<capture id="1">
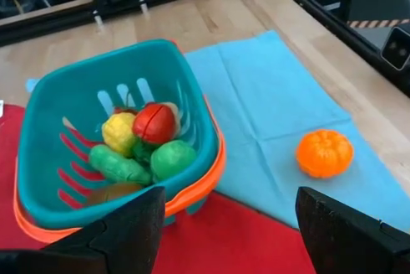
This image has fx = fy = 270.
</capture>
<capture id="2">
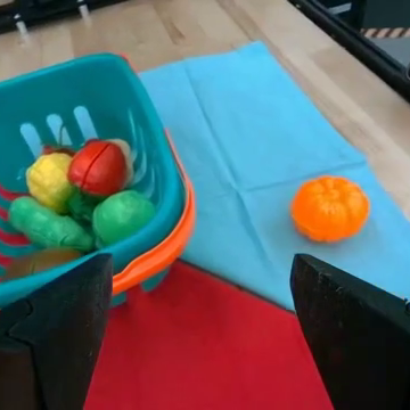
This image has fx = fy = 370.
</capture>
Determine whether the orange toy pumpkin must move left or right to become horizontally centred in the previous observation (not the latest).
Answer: left
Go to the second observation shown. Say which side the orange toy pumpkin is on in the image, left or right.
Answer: right
